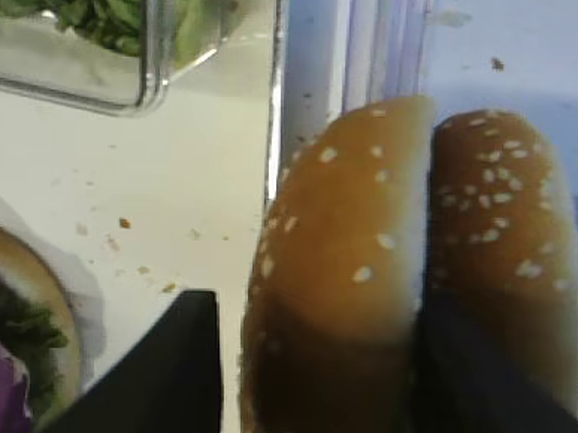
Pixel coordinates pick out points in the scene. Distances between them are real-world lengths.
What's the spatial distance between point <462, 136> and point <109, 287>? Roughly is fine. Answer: ~16 cm
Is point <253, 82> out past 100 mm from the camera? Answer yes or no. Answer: yes
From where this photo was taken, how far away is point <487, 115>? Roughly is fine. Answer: That's 14 cm.
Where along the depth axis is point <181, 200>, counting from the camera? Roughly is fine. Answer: I'd say 24 cm.
